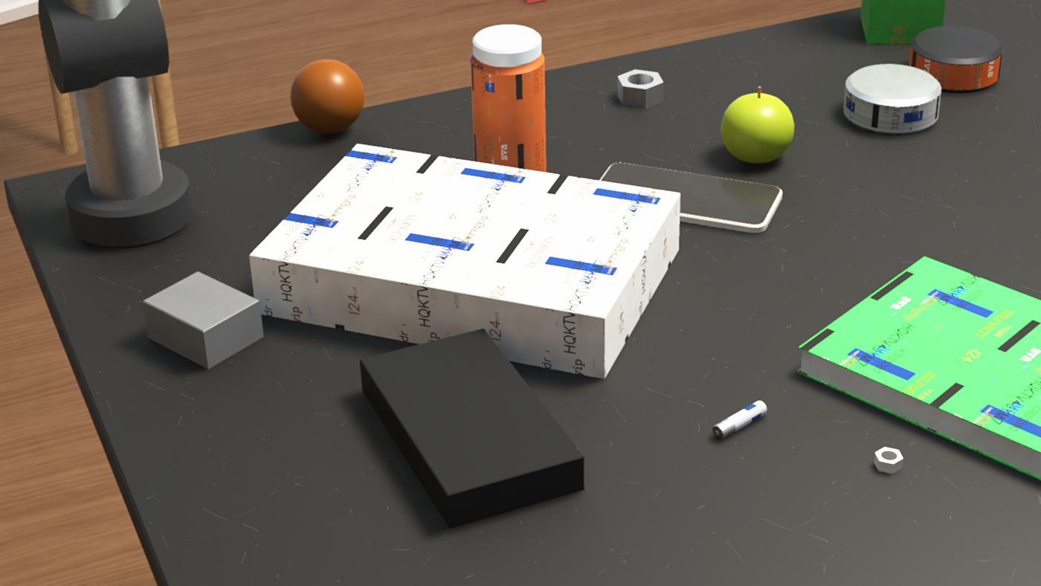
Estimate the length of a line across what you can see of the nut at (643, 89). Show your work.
Physical span ≈ 4.2 cm
Edge pixels: (618, 88), (663, 90)
Span in the image = √((663 - 618)² + (90 - 88)²) = 45 px
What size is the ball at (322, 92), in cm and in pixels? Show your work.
Physical span ≈ 6.6 cm
Edge pixels: (300, 70), (353, 122)
Span in the image = √((353 - 300)² + (122 - 70)²) = 74 px
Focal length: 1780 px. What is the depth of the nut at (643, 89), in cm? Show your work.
Depth = focal length × physical span / span in the image = 1780 × 4.2 / 45 = 166.1 cm
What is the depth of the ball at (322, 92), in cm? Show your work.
Depth = focal length × physical span / span in the image = 1780 × 6.6 / 74 = 158.8 cm
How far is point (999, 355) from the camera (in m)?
1.250
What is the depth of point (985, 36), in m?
1.687
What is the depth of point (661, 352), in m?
1.301
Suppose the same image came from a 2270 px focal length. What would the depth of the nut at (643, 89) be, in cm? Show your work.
Depth = focal length × physical span / span in the image = 2270 × 4.2 / 45 = 211.9 cm
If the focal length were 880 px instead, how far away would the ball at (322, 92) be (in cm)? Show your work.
Depth = focal length × physical span / span in the image = 880 × 6.6 / 74 = 78.5 cm
